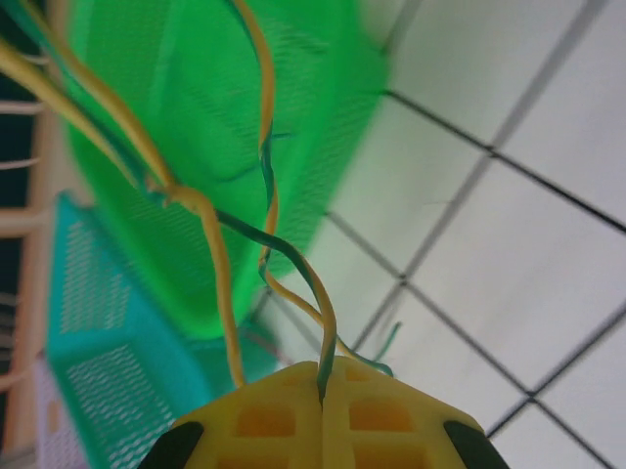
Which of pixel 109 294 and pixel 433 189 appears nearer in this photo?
pixel 433 189

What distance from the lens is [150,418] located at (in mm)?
473

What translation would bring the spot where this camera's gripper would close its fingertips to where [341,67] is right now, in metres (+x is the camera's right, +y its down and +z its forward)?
(0.011, -0.114, 0.086)

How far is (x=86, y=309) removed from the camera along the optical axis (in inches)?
20.70

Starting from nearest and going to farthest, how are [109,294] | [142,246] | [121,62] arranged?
[142,246]
[121,62]
[109,294]

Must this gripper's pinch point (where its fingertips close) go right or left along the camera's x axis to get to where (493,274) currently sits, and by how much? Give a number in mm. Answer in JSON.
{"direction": "right", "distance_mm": 104}

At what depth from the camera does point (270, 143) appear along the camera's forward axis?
0.338 metres

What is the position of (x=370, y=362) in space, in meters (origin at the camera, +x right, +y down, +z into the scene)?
(0.043, 0.093, 0.289)

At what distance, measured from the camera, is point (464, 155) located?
0.767ft

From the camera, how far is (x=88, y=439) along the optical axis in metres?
0.440

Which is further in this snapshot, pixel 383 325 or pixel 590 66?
pixel 383 325

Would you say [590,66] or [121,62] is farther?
[121,62]

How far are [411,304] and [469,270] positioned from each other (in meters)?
0.047

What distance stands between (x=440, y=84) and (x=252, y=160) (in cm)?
18.3

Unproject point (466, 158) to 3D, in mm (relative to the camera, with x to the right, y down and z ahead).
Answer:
(93, -48, 233)

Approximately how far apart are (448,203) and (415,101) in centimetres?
7.1

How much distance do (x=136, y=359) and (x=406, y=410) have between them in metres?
0.561

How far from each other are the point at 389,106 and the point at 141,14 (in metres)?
0.326

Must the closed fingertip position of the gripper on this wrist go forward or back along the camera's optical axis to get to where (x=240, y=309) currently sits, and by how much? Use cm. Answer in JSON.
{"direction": "forward", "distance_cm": 14.6}

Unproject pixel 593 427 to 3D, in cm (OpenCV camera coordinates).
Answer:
(14.5, 9.8, 19.8)

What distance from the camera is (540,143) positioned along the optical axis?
206mm

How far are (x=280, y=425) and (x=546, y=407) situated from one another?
0.204 metres

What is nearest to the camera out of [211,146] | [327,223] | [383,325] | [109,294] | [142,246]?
[383,325]

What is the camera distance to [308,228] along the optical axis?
0.955ft

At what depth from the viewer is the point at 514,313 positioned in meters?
0.220

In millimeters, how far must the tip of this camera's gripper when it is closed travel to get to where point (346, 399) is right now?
23

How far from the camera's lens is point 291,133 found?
0.324 metres
